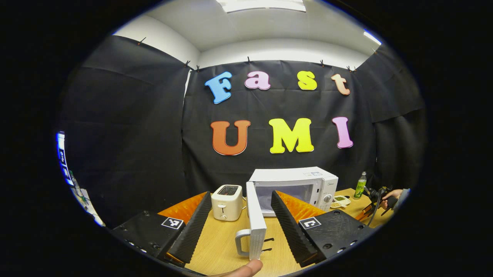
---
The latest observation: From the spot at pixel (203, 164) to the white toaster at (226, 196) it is 52.7cm.
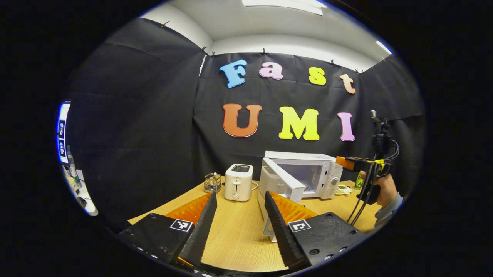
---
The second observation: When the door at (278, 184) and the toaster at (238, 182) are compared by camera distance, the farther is the toaster.
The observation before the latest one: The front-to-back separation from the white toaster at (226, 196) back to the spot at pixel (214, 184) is 43.7cm.
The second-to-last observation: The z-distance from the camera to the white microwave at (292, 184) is 47.8cm.
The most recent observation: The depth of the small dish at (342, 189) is 55.4cm.
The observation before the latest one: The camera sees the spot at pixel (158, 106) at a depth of 75.9cm.
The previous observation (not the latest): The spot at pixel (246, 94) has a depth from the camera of 100.7cm.
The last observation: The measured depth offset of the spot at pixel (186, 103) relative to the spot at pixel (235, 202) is 39.2cm.
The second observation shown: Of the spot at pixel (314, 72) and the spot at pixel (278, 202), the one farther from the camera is the spot at pixel (314, 72).
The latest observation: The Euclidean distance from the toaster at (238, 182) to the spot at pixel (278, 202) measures 42.0cm.
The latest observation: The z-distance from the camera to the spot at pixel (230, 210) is 43.4cm.
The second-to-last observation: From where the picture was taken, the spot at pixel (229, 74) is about 104.1cm away.
